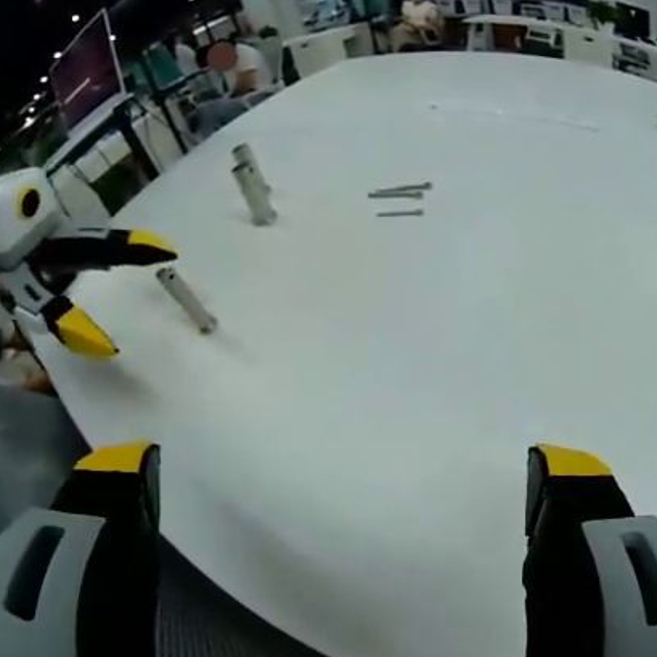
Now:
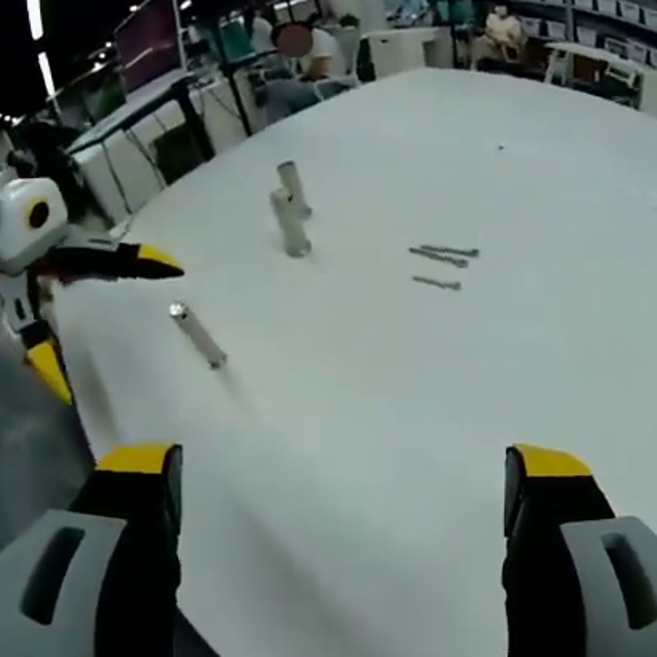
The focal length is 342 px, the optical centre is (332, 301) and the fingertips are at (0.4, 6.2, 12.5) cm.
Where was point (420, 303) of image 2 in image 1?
[387, 236]
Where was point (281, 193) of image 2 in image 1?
[242, 169]
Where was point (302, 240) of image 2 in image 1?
[268, 210]
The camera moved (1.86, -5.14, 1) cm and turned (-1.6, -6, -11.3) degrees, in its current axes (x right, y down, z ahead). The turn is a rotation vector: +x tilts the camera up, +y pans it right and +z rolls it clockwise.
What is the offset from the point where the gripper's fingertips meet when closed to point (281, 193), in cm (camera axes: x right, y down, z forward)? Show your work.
In image 1: (242, 169)
Lens distortion: too large to triangulate
Estimated depth ≈ 28.3 cm
Right of the camera ≈ -4.4 cm
Down from the camera ≈ -9.3 cm
Offset = (right, down, depth) - fingertips = (-4.4, -9.3, 28.3) - (0.4, 6.2, 12.5) = (-4.8, -15.5, 15.8) cm
Is that point where the fingertips would close? no
